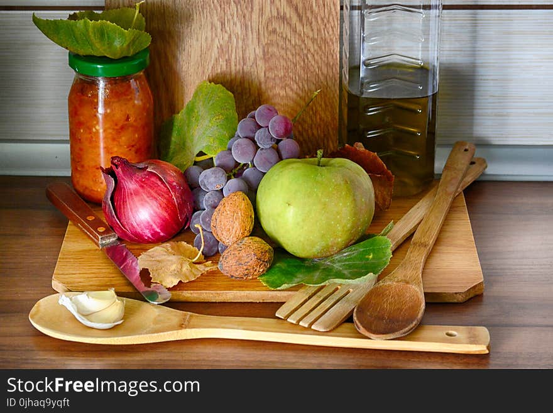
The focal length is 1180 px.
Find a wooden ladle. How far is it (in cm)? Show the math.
Pixel: (406, 279)
Edges: (376, 337), (470, 143)
Apparent span = √((470 - 376)² + (337 - 143)²) = 216 px
Actual span ≈ 14.6 cm
Depth = focal length × actual span / apparent span = 1180 × 14.6 / 216 = 79.8 cm
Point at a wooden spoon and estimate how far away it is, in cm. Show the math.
Pixel: (239, 327)
Edges: (29, 317), (487, 342)
Apparent span = √((487 - 29)² + (342 - 317)²) = 459 px
Actual span ≈ 29.7 cm
Depth = focal length × actual span / apparent span = 1180 × 29.7 / 459 = 76.4 cm
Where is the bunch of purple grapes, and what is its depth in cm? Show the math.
Pixel: (238, 168)
Edges: (191, 230), (279, 114)
Apparent span = √((279 - 191)² + (230 - 114)²) = 146 px
Actual span ≈ 10.6 cm
Depth = focal length × actual span / apparent span = 1180 × 10.6 / 146 = 85.7 cm
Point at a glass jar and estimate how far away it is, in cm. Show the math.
Pixel: (108, 118)
Edges: (92, 201), (119, 59)
Apparent span = √((119 - 92)² + (201 - 59)²) = 145 px
Actual span ≈ 10.9 cm
Depth = focal length × actual span / apparent span = 1180 × 10.9 / 145 = 88.7 cm
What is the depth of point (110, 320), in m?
0.763
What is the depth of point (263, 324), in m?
0.767
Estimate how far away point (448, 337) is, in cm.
75.3
